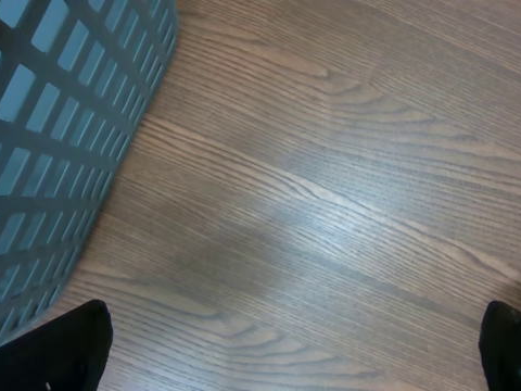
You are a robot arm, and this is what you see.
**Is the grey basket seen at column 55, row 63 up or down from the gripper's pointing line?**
up

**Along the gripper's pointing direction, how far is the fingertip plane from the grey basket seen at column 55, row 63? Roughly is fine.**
0.12 m

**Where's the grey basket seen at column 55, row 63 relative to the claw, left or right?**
left

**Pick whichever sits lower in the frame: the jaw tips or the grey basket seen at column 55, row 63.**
the jaw tips

